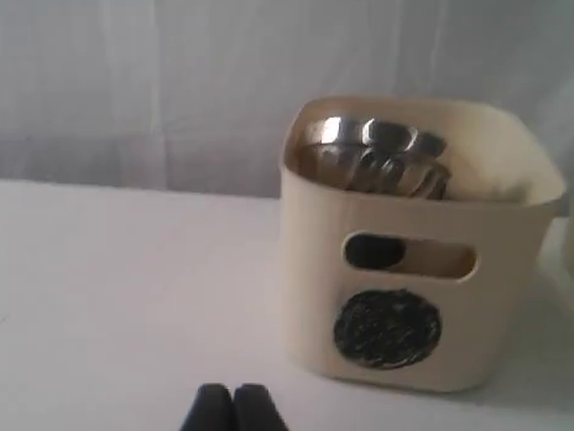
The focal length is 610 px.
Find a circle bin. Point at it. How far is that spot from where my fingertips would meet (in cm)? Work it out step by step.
Where the fingertips would meet: pixel (231, 428), depth ≈ 12.0 cm
Circle bin: pixel (411, 294), depth ≈ 37.7 cm
Ahead = object depth - fingertip depth = 37.7 - 12.0 = 25.7 cm
Right of the fingertips ≈ 11.5 cm
Down from the fingertips ≈ -1.5 cm
Total distance = √(ahead² + right² + down²) = √(25.7² + 11.5² + (-1.5)²) = 28.2 cm
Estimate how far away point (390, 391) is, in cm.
42.5
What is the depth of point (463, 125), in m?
0.555
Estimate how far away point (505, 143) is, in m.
0.503
